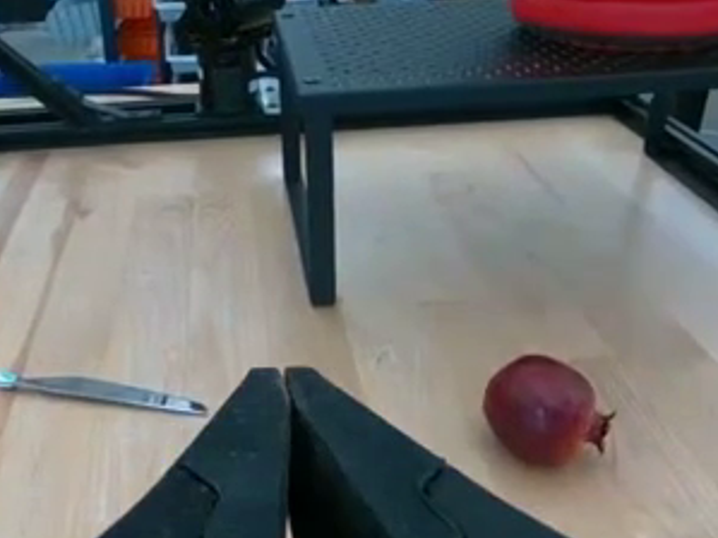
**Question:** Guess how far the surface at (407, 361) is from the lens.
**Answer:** 44.1cm

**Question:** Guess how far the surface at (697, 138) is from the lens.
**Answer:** 68.0cm

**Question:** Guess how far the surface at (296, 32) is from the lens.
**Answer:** 53.0cm

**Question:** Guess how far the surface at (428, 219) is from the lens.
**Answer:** 59.5cm

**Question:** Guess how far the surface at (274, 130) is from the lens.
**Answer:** 75.3cm

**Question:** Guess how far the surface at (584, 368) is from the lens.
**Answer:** 44.2cm

